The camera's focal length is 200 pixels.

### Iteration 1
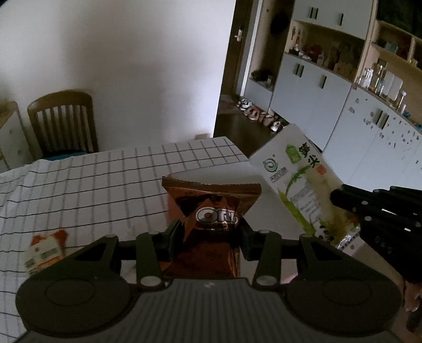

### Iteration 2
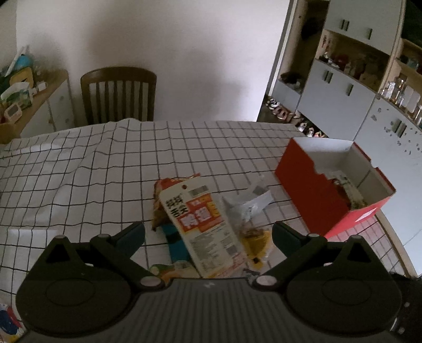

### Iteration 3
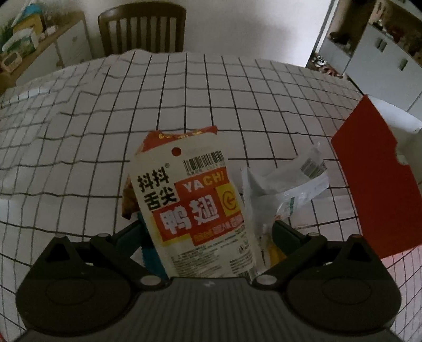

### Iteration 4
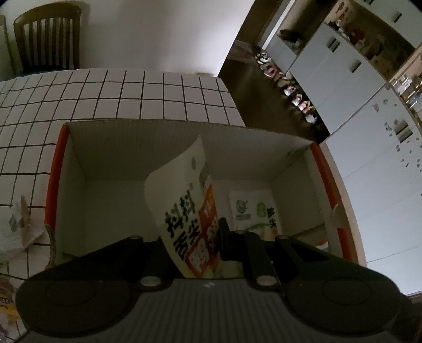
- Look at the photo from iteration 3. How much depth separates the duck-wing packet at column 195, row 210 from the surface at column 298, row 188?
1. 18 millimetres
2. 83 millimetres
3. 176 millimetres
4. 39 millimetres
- 4
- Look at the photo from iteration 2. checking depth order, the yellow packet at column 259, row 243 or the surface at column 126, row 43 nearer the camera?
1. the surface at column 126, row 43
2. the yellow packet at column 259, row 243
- 2
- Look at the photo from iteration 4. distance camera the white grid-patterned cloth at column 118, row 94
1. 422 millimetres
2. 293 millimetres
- 2
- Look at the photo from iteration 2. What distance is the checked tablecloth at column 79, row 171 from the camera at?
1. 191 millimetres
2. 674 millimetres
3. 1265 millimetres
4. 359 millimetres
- 4
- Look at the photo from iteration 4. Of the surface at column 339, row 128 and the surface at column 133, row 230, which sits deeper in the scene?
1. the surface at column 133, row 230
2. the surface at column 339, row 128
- 2
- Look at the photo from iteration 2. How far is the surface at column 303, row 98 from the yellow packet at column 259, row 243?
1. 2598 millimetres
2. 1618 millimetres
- 1
